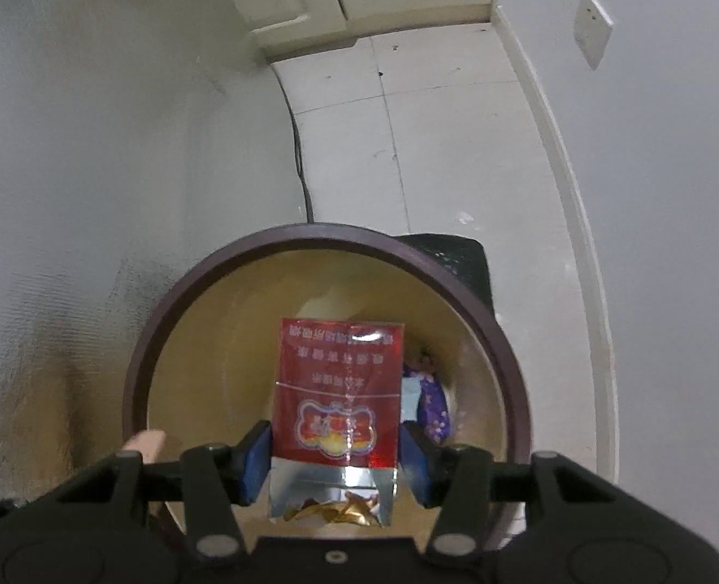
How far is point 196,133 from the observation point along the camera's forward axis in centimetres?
44.4

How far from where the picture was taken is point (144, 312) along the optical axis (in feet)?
1.06

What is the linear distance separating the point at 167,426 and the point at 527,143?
0.80 meters

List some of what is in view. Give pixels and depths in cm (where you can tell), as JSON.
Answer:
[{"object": "cable", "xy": [297, 143]}, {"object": "red cigarette pack", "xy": [339, 387], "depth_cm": 14.1}]

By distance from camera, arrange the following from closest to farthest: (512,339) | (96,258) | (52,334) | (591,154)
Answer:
(52,334) → (96,258) → (591,154) → (512,339)

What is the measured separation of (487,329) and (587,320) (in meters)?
0.58

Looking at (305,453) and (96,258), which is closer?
(305,453)

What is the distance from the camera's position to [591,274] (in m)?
0.63

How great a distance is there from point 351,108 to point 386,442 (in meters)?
0.83

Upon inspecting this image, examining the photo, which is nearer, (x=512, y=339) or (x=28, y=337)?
(x=28, y=337)

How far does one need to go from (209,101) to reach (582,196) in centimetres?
61.9

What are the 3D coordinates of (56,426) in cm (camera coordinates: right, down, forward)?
(-20.6, 8.7, 20.6)

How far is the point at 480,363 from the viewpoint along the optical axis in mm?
215

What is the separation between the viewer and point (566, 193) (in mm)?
679

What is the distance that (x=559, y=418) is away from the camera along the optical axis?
64.0cm

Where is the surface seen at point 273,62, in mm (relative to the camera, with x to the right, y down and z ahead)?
(-207, -580, 880)

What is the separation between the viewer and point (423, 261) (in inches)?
8.19

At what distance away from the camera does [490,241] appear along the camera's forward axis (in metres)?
0.72
